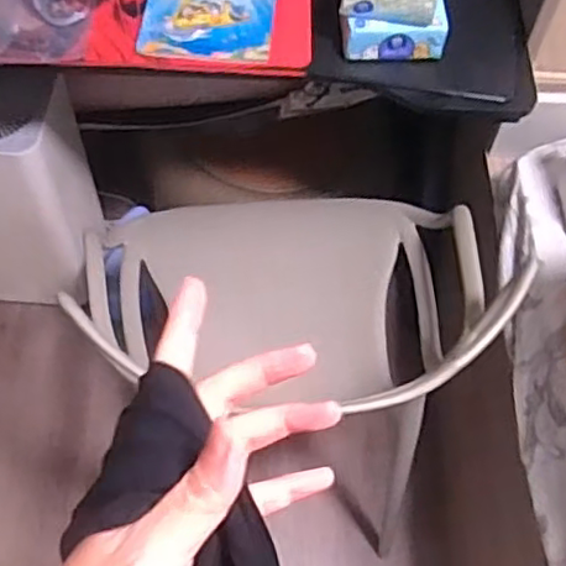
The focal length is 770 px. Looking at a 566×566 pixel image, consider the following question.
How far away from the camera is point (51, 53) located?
1.088m

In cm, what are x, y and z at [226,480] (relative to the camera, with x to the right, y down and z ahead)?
(-1.9, 6.8, 26.3)

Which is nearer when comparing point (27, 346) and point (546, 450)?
point (546, 450)

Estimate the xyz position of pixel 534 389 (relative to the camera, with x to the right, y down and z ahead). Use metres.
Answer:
(0.336, 0.143, 1.024)

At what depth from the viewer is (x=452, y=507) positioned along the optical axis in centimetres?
149.8

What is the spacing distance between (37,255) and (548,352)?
101.9 centimetres

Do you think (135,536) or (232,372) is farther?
(232,372)

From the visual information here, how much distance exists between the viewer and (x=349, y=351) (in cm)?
117.5

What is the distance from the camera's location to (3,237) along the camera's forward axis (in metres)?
1.532

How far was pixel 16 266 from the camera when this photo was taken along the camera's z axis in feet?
5.240

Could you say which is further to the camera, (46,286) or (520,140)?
(46,286)

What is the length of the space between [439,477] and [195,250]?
68.5cm

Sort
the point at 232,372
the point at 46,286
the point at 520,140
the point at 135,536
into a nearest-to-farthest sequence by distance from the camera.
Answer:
the point at 135,536
the point at 232,372
the point at 520,140
the point at 46,286

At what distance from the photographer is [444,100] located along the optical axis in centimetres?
111.7

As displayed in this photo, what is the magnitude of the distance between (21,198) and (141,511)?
1.259 metres

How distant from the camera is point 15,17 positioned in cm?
111.3

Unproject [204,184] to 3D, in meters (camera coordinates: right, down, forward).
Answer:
(-0.165, -0.206, 1.615)

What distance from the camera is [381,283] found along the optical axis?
4.002 feet

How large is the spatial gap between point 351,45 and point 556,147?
1.209 feet

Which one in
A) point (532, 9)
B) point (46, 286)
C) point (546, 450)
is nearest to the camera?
point (546, 450)

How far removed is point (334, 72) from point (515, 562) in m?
0.765

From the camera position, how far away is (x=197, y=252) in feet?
4.121

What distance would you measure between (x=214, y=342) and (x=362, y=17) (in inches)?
20.38
